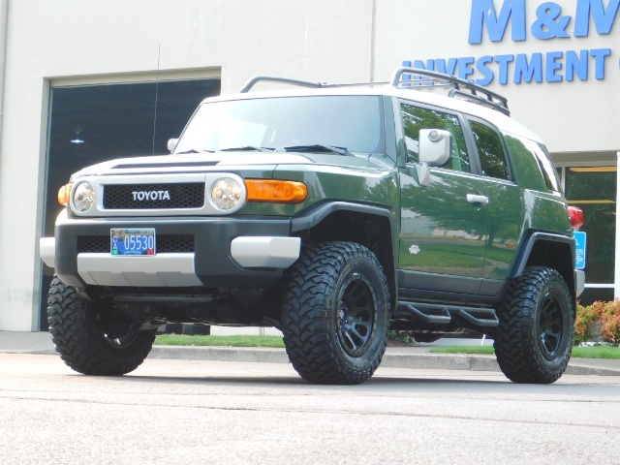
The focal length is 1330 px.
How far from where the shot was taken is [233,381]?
884 centimetres

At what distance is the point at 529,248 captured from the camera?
10.1 metres

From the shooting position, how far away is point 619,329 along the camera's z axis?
1806 cm

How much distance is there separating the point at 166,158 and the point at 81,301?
1109 mm

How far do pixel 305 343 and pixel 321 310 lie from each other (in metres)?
0.22

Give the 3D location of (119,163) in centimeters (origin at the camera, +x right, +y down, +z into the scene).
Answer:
(-121, -44, 845)

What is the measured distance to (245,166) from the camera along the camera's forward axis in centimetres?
793

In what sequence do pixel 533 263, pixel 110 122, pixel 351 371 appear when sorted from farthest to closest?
pixel 110 122
pixel 533 263
pixel 351 371

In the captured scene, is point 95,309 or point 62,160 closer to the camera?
point 95,309

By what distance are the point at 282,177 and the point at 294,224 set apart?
0.29 meters

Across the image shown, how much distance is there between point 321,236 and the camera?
840 cm

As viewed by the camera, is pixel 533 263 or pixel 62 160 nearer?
pixel 533 263

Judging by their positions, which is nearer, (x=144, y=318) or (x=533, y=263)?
(x=144, y=318)

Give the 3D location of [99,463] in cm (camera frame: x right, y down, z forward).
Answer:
(-65, 71, 411)

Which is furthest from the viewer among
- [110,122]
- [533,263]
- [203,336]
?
[110,122]

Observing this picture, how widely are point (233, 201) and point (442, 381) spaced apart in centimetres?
314

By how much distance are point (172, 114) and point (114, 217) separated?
14.9m

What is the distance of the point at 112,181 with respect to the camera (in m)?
8.23

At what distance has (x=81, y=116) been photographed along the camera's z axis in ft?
78.5

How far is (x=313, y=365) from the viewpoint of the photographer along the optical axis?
25.8ft

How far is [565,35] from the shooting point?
19.9 meters

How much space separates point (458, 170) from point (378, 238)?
1175 mm

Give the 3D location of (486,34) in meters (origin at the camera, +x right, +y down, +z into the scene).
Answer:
(2.75, -3.08, 20.66)
